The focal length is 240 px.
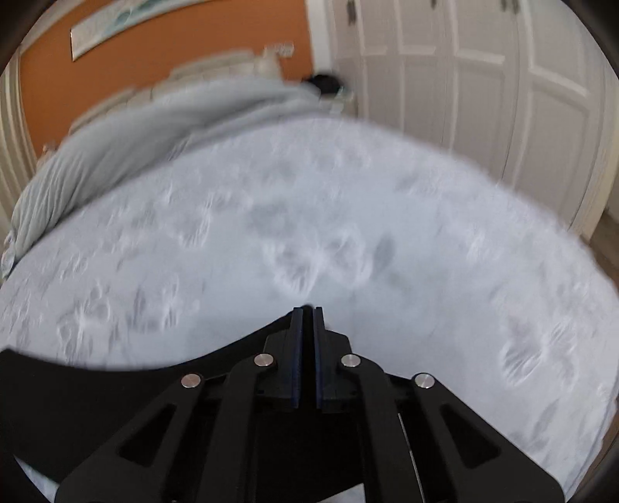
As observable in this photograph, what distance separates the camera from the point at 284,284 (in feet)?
0.753

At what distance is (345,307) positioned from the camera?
0.202 m

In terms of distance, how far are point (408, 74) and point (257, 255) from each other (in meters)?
1.401

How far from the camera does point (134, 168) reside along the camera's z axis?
0.635 m

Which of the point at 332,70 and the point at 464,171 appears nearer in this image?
the point at 464,171

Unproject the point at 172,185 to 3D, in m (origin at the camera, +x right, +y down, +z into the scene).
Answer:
(-0.330, -0.162, 0.497)

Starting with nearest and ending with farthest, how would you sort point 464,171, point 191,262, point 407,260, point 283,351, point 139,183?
point 283,351 → point 407,260 → point 191,262 → point 464,171 → point 139,183

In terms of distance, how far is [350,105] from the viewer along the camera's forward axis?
155.9 centimetres

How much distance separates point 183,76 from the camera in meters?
1.121

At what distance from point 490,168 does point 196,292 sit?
47.18 inches

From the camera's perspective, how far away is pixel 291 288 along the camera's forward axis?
0.226 m

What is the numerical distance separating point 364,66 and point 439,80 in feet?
2.231

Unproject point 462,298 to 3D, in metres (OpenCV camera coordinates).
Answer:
(0.146, 0.044, 0.188)

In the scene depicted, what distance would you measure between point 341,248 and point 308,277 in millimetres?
53

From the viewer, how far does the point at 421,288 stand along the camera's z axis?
0.671ft

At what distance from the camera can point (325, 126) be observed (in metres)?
0.708

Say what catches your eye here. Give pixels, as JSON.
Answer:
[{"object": "pants", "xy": [77, 390]}]

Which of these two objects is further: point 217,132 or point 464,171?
point 217,132
